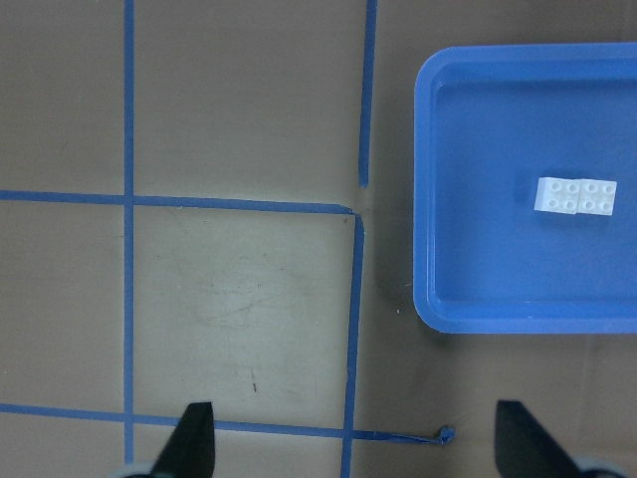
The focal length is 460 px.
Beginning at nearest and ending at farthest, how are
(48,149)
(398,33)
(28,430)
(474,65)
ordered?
(474,65) < (398,33) < (48,149) < (28,430)

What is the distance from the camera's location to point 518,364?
1.566ft

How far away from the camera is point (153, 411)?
0.51 meters

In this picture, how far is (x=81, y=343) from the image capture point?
50.3 cm

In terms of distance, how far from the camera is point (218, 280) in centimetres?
48.7

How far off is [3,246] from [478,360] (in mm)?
520

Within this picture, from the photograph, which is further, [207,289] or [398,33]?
[207,289]

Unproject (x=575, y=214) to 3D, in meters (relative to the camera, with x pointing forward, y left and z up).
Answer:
(0.457, -0.252, 0.026)

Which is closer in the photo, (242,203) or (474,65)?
(474,65)

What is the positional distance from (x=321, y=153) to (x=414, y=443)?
0.32 meters

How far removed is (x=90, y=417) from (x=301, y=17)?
0.48 meters

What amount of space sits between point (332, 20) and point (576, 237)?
32.2cm

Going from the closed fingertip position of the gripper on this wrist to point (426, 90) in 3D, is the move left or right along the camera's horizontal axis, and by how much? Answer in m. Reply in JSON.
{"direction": "right", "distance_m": 0.084}

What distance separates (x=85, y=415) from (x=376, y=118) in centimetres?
45.2

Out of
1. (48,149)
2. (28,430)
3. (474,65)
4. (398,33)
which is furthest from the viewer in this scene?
(28,430)

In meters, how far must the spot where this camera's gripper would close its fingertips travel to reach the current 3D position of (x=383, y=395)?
0.35

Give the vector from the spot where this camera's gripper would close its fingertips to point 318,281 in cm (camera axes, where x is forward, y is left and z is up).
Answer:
(32.0, 1.5, 1.5)

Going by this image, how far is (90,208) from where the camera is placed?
0.49 meters

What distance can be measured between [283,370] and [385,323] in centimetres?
12.1

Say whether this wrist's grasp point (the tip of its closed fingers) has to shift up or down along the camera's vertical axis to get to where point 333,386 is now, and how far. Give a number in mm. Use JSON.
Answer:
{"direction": "down", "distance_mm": 98}

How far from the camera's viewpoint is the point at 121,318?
0.50 m

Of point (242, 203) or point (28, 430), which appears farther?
point (28, 430)

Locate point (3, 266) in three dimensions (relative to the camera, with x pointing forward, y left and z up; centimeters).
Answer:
(49.9, 34.4, -2.8)

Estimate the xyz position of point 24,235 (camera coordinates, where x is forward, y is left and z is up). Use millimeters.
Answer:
(493, 318, 6)

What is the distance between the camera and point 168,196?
48.0 cm

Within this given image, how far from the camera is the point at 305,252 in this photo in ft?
1.57

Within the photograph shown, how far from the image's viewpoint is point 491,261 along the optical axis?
18.36 inches
